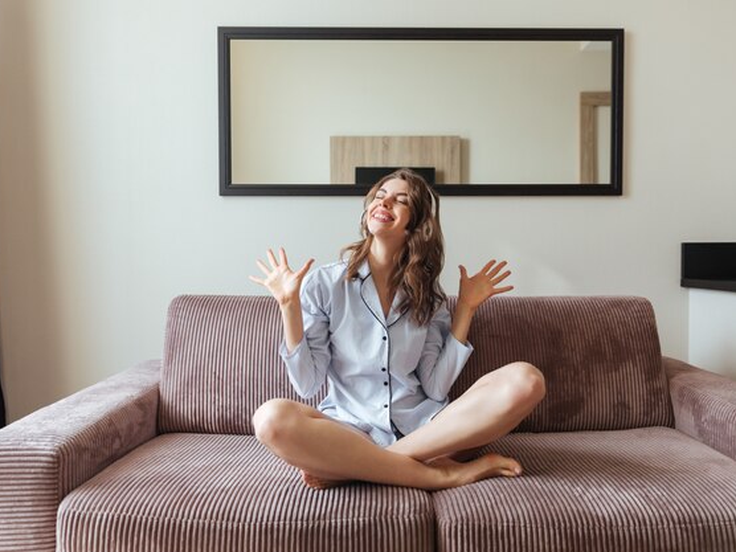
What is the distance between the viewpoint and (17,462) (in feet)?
4.80

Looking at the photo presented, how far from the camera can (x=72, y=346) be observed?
259cm

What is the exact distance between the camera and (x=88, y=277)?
2571 mm

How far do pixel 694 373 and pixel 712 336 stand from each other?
492mm

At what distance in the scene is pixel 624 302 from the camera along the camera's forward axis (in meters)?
2.09

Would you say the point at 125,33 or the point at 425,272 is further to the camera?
the point at 125,33

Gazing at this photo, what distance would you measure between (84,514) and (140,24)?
180 cm

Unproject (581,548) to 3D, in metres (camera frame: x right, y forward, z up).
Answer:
(0.43, 1.37, -0.54)

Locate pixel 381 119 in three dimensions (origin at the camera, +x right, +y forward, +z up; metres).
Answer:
(0.05, 2.52, 0.57)

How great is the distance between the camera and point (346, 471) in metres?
1.49

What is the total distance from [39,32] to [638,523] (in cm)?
250

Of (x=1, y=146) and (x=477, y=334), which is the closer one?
(x=477, y=334)

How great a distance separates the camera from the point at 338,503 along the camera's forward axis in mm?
1438

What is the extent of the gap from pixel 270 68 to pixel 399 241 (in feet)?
3.36

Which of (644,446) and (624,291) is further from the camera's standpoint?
(624,291)

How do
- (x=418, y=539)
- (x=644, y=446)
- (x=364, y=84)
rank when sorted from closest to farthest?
1. (x=418, y=539)
2. (x=644, y=446)
3. (x=364, y=84)

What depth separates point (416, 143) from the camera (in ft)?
8.25

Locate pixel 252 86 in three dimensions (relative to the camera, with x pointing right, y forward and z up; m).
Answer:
(-0.42, 2.52, 0.69)

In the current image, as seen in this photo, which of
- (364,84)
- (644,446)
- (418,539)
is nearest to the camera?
(418,539)

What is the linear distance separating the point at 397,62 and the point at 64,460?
68.1 inches

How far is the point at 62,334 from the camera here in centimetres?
259

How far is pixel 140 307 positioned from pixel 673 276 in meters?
1.99

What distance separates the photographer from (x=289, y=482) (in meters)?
1.55
